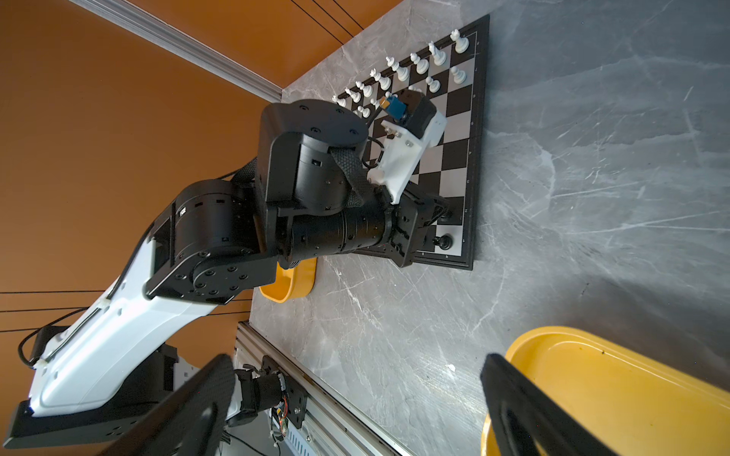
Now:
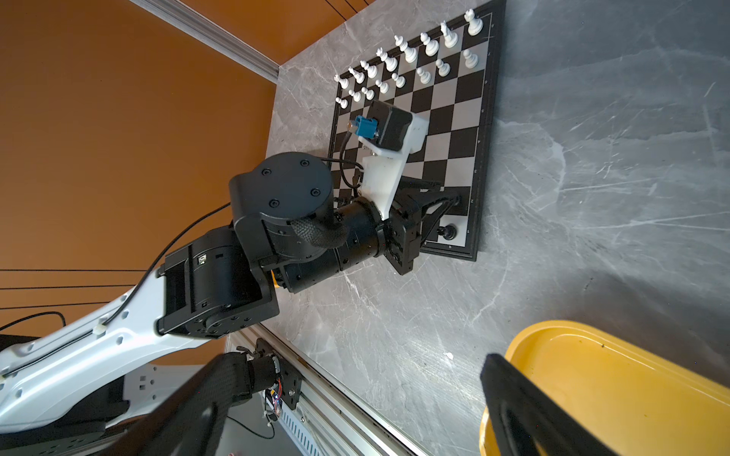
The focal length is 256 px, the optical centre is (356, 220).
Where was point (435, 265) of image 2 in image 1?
[434, 275]
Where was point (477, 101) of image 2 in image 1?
[467, 114]
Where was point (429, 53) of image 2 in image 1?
[420, 71]
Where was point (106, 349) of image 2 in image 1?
moved
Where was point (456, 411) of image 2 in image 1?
[461, 426]
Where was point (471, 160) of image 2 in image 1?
[463, 170]
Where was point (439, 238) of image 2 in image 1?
[436, 249]
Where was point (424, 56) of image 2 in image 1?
[415, 74]
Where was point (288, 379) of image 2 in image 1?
[293, 396]
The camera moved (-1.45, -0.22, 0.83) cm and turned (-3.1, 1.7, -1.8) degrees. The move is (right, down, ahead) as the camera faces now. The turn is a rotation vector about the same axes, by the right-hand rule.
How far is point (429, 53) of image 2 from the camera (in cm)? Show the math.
In image 1: (420, 71)
Lens distortion: small, but non-square pixels can throw off triangulation
Estimated depth ≈ 38.5 cm
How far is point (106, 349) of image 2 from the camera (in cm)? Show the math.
In image 1: it moved, so can't triangulate
Estimated depth ≈ 20.5 cm
